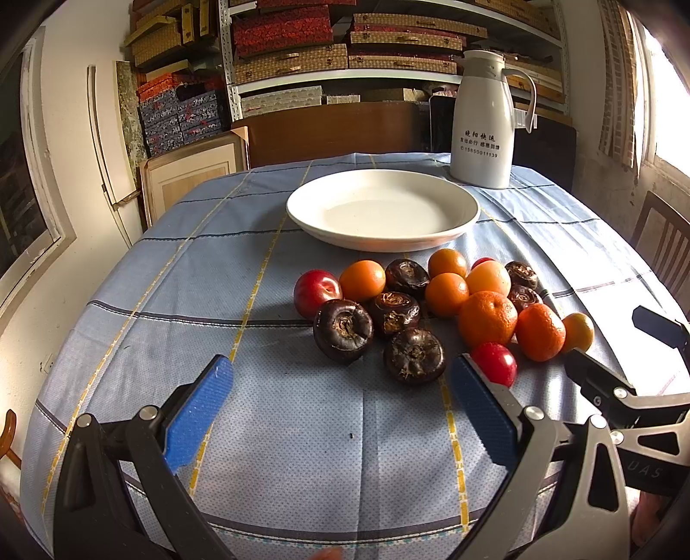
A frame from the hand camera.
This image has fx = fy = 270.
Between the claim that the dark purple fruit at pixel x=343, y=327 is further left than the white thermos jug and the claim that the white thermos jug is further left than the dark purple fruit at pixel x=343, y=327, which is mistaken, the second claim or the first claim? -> the second claim
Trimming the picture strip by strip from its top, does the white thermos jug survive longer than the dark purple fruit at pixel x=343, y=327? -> no
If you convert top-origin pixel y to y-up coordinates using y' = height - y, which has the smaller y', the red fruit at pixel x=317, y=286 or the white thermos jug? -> the red fruit
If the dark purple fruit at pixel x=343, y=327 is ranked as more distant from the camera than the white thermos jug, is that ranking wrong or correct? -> wrong
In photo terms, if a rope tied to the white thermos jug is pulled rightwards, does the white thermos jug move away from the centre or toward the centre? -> away from the centre
